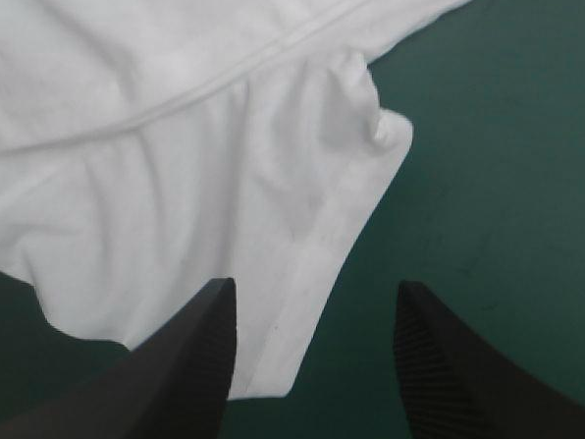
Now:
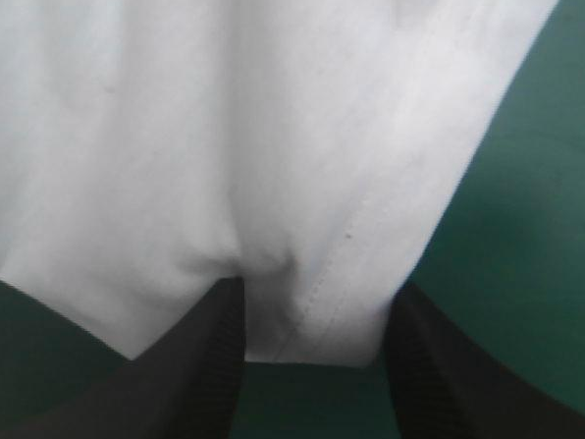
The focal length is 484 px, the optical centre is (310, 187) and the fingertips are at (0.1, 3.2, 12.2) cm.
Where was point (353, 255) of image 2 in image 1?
[278, 337]
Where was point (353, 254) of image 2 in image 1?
[278, 336]
